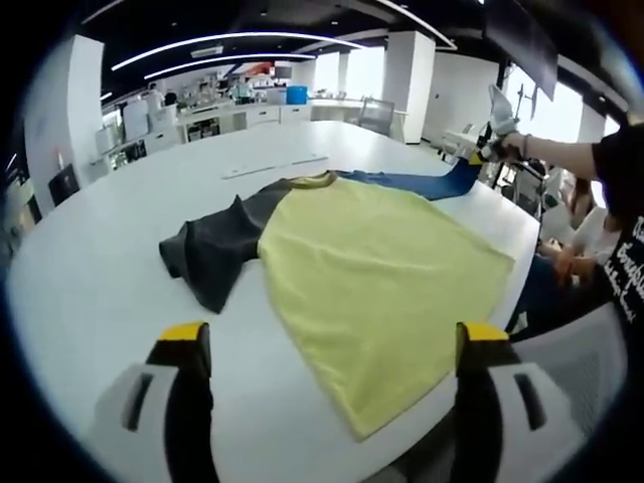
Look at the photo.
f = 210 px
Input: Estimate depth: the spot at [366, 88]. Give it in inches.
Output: 184.2 inches
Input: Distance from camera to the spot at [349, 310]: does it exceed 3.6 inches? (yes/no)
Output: Yes
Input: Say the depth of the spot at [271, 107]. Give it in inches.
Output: 80.3 inches
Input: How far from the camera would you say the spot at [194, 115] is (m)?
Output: 2.045 metres
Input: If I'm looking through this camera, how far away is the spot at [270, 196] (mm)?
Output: 382 millimetres
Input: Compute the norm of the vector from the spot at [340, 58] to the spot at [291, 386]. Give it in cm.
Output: 724.6 centimetres
